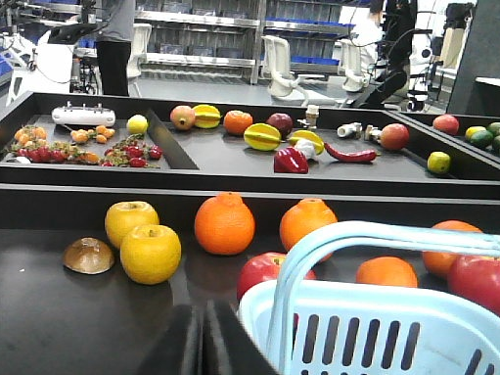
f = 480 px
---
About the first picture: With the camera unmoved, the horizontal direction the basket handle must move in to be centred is left.
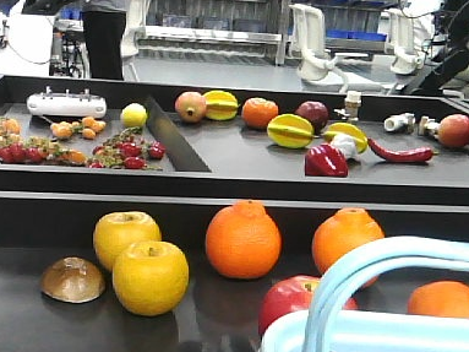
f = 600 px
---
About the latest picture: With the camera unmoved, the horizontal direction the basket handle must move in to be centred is left.
